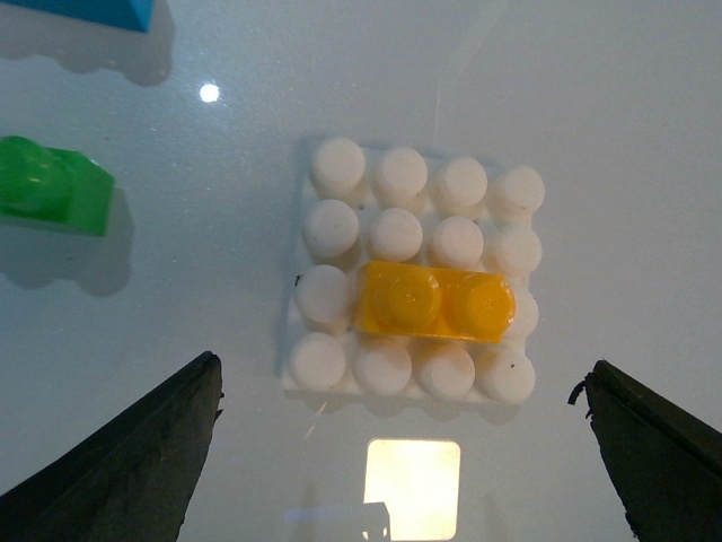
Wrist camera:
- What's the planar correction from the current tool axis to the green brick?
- Left 5 inches, up 1 inch.
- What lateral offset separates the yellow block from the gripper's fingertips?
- Right 1 inch.
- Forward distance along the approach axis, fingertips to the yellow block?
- 3 inches.
